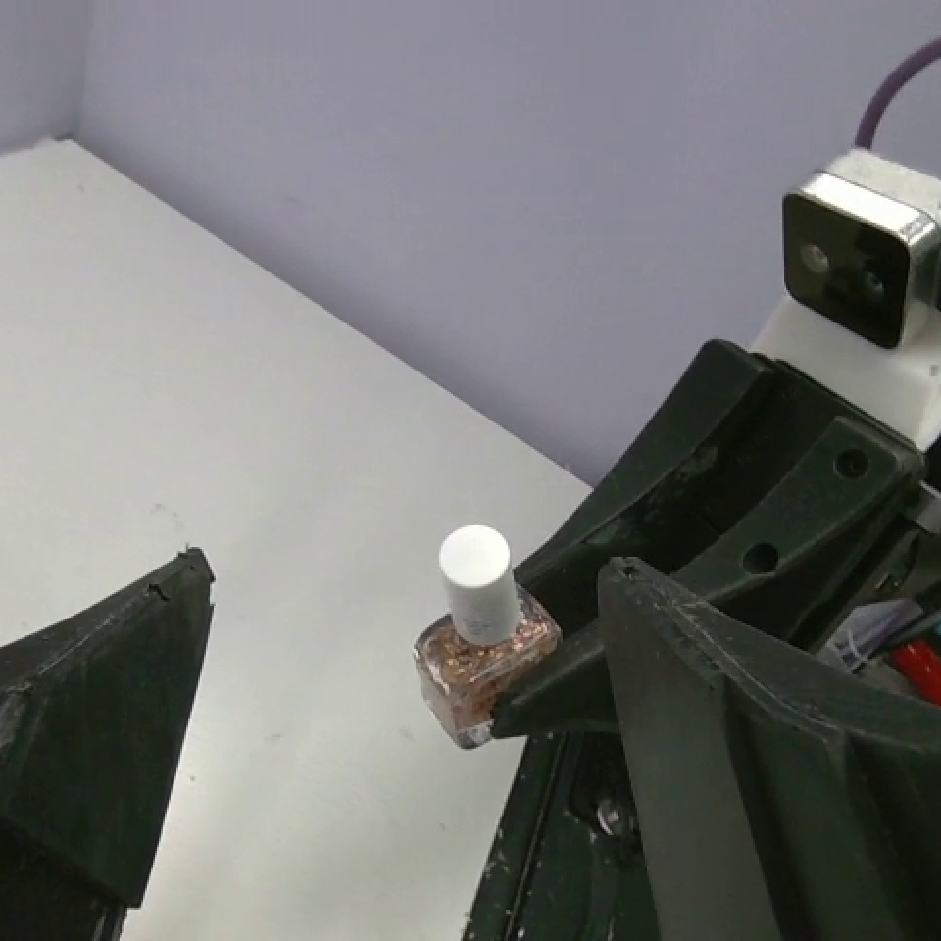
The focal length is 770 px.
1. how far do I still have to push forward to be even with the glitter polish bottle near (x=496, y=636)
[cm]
0.7 cm
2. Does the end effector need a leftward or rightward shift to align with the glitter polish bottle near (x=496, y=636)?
Right
